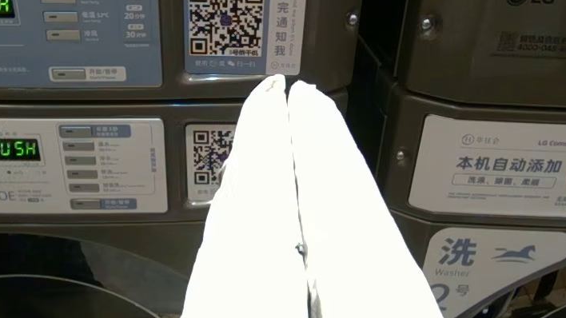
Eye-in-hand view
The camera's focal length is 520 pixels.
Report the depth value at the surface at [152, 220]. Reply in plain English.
I'd say 523 millimeters.
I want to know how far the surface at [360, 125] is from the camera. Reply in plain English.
Somewhere near 572 millimeters.
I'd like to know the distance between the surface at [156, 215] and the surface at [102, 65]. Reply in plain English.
Around 164 millimeters, point to point.
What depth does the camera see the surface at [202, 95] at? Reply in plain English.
Approximately 458 millimeters.
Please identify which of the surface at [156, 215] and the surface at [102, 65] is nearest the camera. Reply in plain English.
It's the surface at [102, 65].
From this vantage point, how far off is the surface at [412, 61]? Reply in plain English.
Depth: 492 millimeters.
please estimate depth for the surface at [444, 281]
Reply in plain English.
It's about 602 millimeters away.
